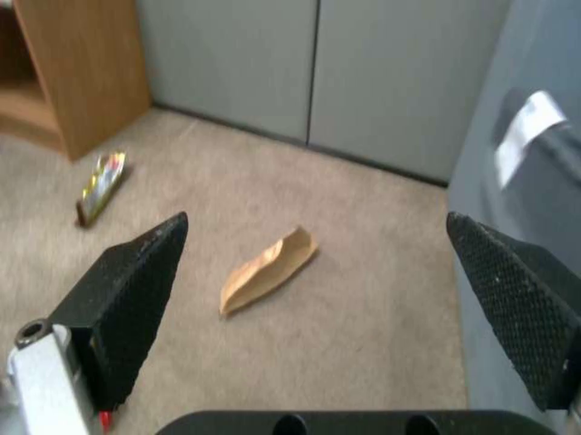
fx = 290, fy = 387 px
Next: overall length of the flattened brown paper scrap at pixel (268, 269). 8.8 in
For this image, determine the depth of the flattened brown paper scrap at pixel (268, 269). 21.1 in
